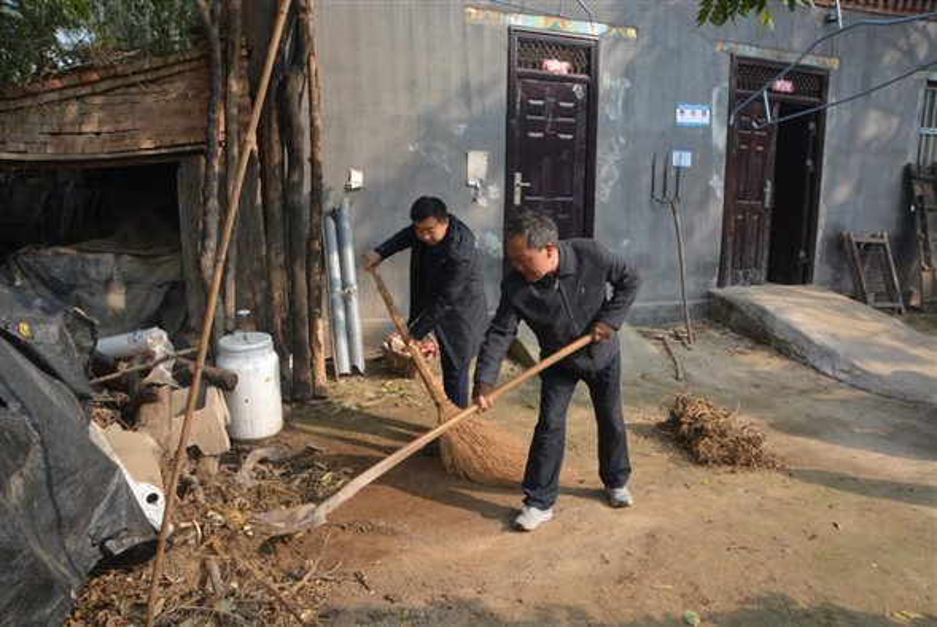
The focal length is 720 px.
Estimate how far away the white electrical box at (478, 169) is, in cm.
702.3
